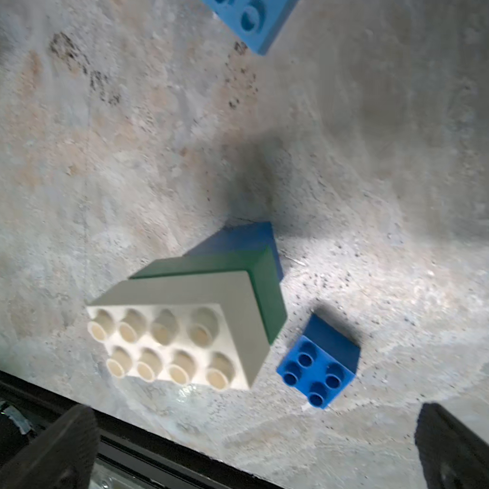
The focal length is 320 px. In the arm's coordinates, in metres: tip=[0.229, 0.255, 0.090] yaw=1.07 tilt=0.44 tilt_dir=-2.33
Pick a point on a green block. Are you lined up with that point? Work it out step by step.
Green block: pixel (273, 304)
Spot straight below the gripper: (321, 287)
Gap right in the picture ≈ -0.009 m
Gap up in the picture ≈ 0.014 m, ignoring height (the point only appears below the landing spot because of the viewpoint)
Picture right, in the arm's axes = (cos(yaw), sin(yaw)) = (cos(1.07), sin(1.07)) = (0.480, 0.877)
Picture up, in the arm's axes = (-sin(yaw), cos(yaw)) = (-0.877, 0.480)
Move = gap right × picture right + gap up × picture up = -0.009 × (0.480, 0.877) + 0.014 × (-0.877, 0.480) = (-0.017, -0.001) m
New position = tip + move = (0.229, 0.255) + (-0.017, -0.001) = (0.212, 0.254) m
Length of the move = √((-0.017)² + (-0.001)²) = 0.017 m
Lined up (within 0.02 m)? 0.017 < 0.02, so yes
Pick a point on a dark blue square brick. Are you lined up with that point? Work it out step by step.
Dark blue square brick: pixel (317, 369)
Spot straight below the gripper: (321, 287)
Gap right in the picture ≈ 0.005 m
Gap up in the picture ≈ -0.034 m
Picture right, in the arm's axes = (cos(yaw), sin(yaw)) = (cos(1.07), sin(1.07)) = (0.480, 0.877)
Picture up, in the arm's axes = (-sin(yaw), cos(yaw)) = (-0.877, 0.480)
Move = gap right × picture right + gap up × picture up = 0.005 × (0.480, 0.877) + (-0.034) × (-0.877, 0.480) = (0.032, -0.012) m
New position = tip + move = (0.229, 0.255) + (0.032, -0.012) = (0.261, 0.243) m
Length of the move = √(0.032² + (-0.012)²) = 0.034 m
Lined up (within 0.02 m)? 0.034 ≥ 0.02, so no
